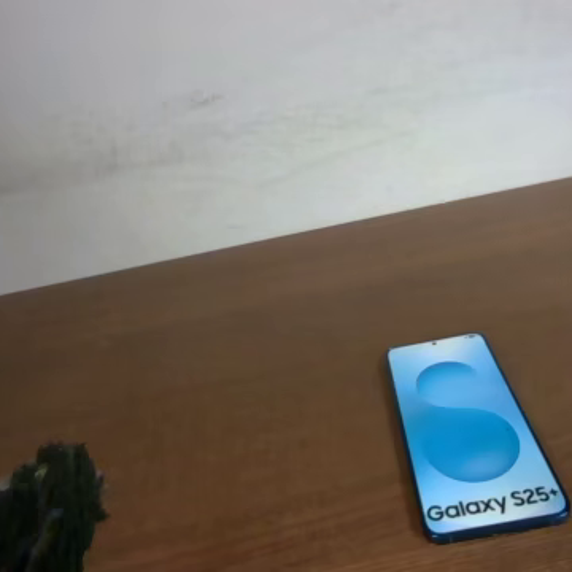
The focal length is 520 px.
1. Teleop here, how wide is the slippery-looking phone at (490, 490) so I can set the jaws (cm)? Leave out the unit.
7.5
